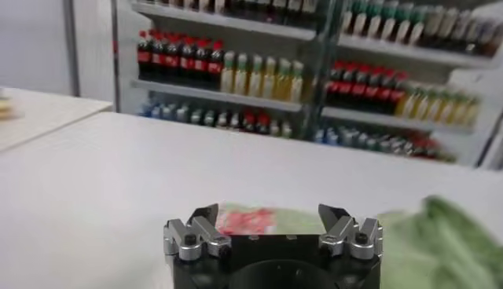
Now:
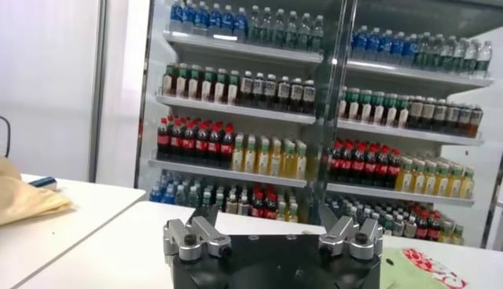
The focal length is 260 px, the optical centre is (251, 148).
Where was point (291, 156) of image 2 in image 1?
[285, 78]
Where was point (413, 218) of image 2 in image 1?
[409, 146]
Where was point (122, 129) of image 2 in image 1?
[102, 48]
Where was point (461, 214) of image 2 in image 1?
[460, 142]
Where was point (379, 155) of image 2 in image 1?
[381, 78]
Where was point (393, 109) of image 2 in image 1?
[406, 23]
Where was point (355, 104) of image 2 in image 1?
[363, 16]
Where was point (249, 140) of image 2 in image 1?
[240, 59]
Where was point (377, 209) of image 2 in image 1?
[374, 136]
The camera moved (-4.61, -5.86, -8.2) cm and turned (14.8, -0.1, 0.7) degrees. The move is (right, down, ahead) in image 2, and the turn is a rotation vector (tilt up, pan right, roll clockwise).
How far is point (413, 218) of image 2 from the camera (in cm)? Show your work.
Same point in image 1: (409, 146)
Lens distortion: small
Corrected for the turn = (409, 146) rotated by (-14.8, 0.1, -0.7) degrees = (415, 213)
Shift in y = 213 - 218 = -5 px, too small to triangulate
Estimated depth ≈ 146.5 cm
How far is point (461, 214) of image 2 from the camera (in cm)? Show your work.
Same point in image 1: (460, 142)
Lens distortion: small
Corrected for the turn = (460, 142) rotated by (-14.8, 0.1, -0.7) degrees = (467, 208)
Shift in x = 467 - 461 = 6 px, too small to triangulate
Estimated depth ≈ 158.5 cm
